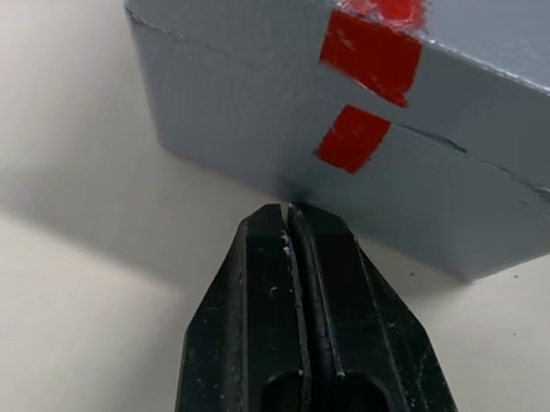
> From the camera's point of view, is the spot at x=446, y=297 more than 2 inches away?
Yes.
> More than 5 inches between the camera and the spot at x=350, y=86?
No.
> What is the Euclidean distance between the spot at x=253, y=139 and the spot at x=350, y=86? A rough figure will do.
1 inch.
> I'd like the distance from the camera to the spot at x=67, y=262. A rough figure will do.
4 inches.
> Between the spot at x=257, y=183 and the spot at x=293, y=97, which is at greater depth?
The spot at x=257, y=183.
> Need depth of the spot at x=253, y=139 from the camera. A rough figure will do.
3 inches.
